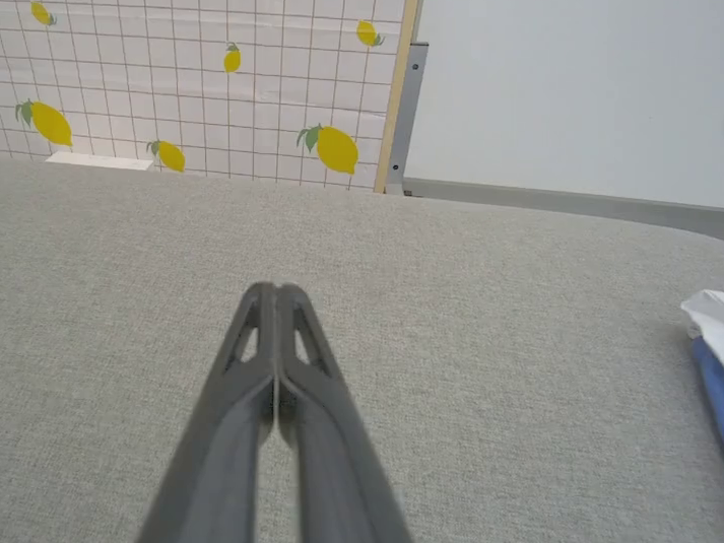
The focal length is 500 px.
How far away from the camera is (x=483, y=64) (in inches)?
40.48

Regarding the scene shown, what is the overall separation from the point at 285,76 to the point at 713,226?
3.331ft

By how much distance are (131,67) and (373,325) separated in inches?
32.02

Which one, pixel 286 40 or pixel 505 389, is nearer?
pixel 505 389

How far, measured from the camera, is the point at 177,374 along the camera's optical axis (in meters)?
0.249

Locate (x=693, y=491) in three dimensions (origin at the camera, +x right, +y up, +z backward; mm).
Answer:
(148, -100, -259)

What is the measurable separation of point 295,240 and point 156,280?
0.109 meters

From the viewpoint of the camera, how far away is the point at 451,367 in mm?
289

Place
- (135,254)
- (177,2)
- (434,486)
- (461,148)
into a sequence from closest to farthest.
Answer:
(434,486) < (135,254) < (177,2) < (461,148)

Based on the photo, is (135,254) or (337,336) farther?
(135,254)

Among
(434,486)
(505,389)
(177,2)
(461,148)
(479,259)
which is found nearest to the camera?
(434,486)

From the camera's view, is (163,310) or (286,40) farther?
(286,40)

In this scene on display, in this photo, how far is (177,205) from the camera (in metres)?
0.395

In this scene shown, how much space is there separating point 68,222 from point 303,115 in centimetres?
63.6

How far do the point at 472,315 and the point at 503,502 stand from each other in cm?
12.2

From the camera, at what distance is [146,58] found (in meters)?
0.847

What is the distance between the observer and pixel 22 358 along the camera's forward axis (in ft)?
0.784

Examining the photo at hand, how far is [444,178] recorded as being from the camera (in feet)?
3.837

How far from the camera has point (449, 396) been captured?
273 mm

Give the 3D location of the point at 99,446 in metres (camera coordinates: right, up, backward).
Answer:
(-0.118, -0.081, -0.211)

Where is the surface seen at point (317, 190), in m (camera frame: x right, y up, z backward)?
(-0.041, 0.074, -0.457)

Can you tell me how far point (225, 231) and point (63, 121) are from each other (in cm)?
79.0

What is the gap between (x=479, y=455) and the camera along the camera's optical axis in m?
0.248
